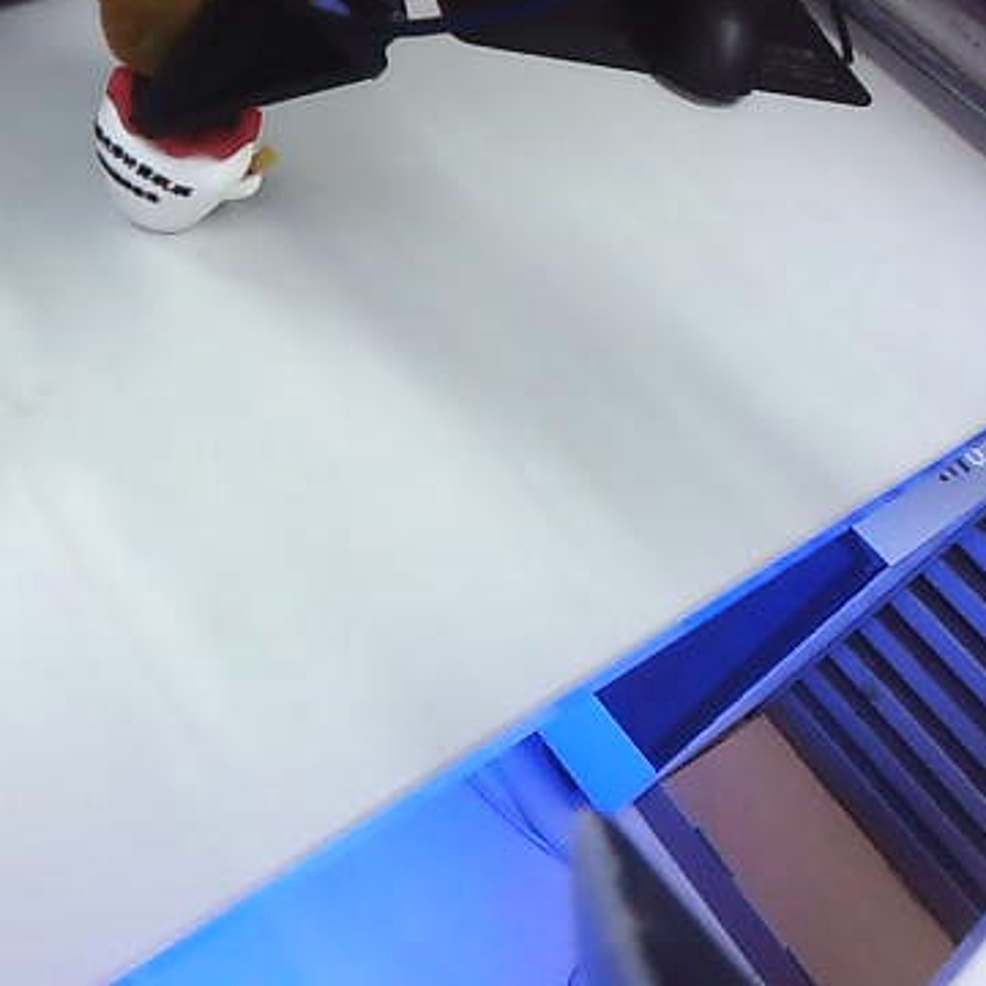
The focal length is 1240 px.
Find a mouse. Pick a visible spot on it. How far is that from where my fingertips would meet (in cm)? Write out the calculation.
Where the fingertips would meet: pixel (208, 830), depth ≈ 9.5 cm
Mouse: pixel (697, 9), depth ≈ 61.5 cm
Forward = object depth − fingertip depth = 61.5 − 9.5 = 52.0 cm
Right of the fingertips ≈ 19.1 cm
Down from the fingertips ≈ -19.8 cm
Straight-line distance = √(forward² + right² + down²) = √(52.0² + 19.1² + (-19.8)²) = 58.8 cm
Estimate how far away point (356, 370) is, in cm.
41.5
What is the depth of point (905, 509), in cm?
88.4
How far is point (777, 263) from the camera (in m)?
0.537
